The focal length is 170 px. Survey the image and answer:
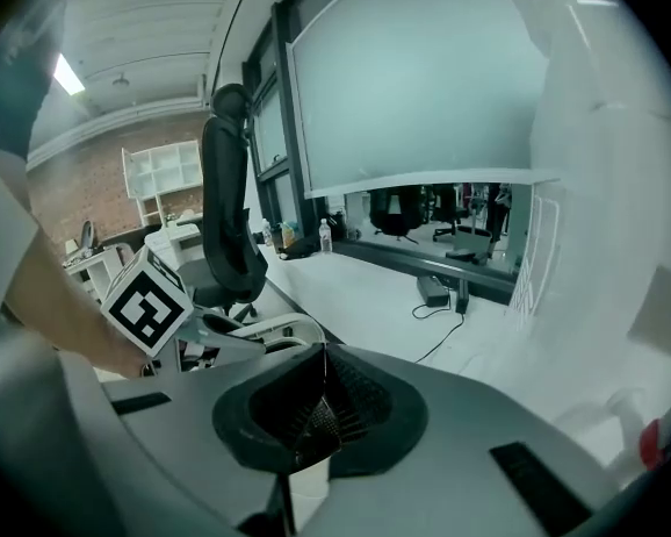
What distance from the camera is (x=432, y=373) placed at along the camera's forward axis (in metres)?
0.071

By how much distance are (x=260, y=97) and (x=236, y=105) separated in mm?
1272

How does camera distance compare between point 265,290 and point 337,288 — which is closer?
point 337,288

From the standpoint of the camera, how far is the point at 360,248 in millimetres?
1030

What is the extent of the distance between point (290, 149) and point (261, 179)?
846mm

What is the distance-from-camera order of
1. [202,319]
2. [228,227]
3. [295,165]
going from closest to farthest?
[202,319] < [228,227] < [295,165]

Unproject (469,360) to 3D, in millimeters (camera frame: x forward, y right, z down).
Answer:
(353, 332, 233)

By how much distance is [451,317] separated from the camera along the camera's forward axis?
1.541 feet

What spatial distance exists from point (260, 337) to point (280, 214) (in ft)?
6.525

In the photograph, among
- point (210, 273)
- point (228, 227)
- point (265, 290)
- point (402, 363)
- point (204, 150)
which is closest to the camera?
point (402, 363)

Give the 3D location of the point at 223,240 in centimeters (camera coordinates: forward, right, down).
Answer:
(55.4, -40.2, -9.8)

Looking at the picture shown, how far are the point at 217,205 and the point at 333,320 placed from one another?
680 mm

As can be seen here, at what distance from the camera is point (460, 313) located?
47.4 cm

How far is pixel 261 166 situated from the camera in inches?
65.93

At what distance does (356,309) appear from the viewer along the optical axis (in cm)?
65.3

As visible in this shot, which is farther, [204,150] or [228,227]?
[228,227]

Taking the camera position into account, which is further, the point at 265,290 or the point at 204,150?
the point at 265,290

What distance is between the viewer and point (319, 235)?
43.03 inches

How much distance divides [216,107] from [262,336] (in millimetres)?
730

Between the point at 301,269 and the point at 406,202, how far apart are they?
65.0cm

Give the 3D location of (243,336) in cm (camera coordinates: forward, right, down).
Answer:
(21.3, -12.3, 9.4)

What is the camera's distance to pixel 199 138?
182.1 cm

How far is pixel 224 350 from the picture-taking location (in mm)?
170
